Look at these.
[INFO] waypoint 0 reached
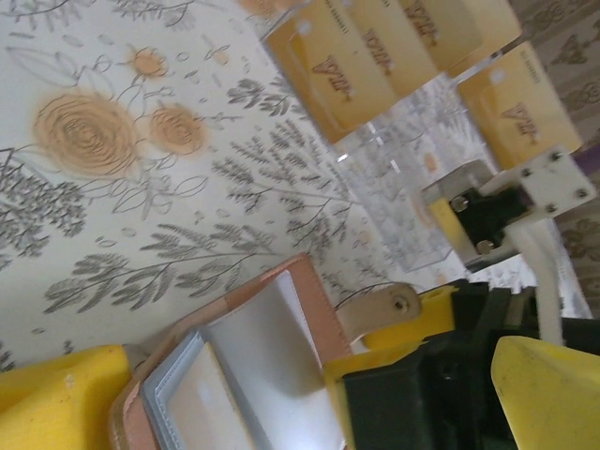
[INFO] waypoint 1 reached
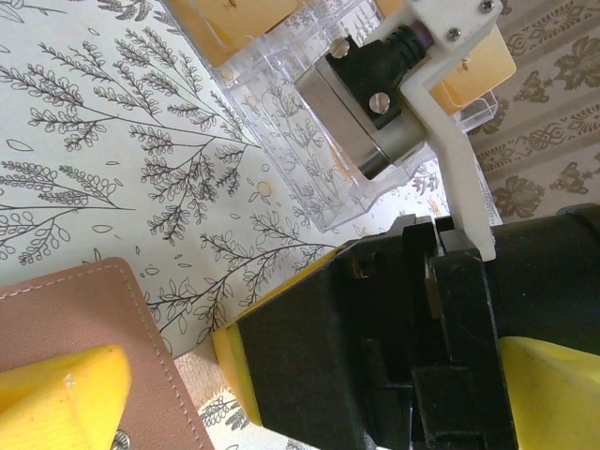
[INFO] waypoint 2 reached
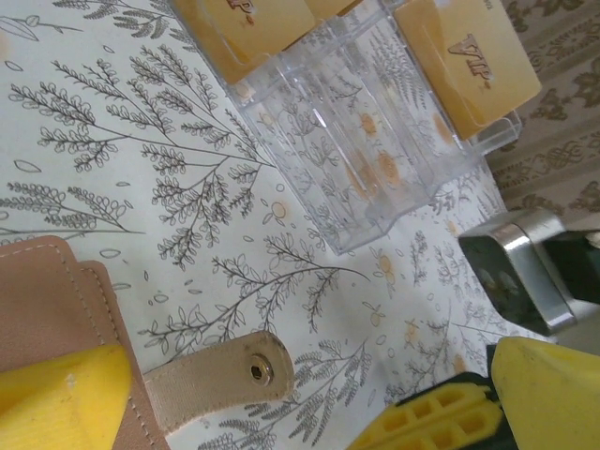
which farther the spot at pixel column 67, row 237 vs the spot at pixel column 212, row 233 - The spot at pixel column 212, row 233.
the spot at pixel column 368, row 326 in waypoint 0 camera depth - 21.5 cm.
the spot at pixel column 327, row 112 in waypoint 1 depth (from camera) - 10.6 cm.
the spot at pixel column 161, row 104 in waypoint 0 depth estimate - 18.6 cm.
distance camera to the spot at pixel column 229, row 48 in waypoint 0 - 22.9 cm.
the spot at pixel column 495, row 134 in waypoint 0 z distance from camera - 26.4 cm.
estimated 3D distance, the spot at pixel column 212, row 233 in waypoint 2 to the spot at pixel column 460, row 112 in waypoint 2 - 16.0 cm.
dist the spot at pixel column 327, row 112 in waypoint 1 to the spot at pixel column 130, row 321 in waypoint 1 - 9.1 cm.
